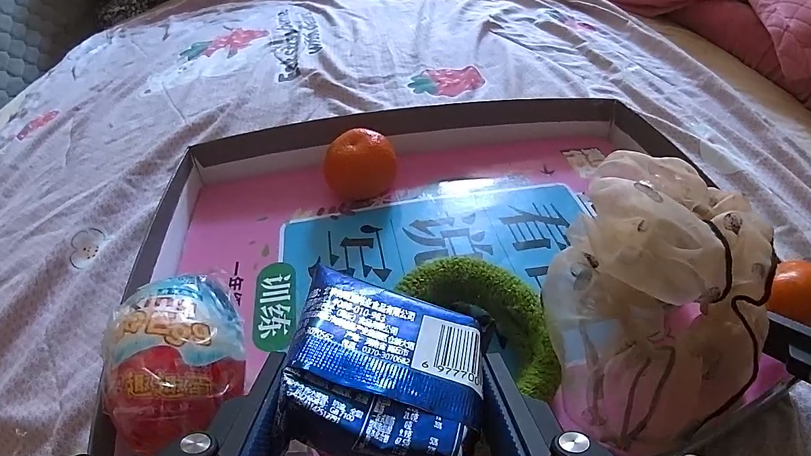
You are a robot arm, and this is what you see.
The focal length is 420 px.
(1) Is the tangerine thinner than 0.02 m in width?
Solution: No.
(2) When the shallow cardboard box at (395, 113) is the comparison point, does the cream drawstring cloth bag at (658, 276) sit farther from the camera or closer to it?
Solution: closer
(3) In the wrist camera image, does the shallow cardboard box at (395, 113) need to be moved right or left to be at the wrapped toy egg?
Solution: left
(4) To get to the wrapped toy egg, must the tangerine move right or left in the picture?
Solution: left
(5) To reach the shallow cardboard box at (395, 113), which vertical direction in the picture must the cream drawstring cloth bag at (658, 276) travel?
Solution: up
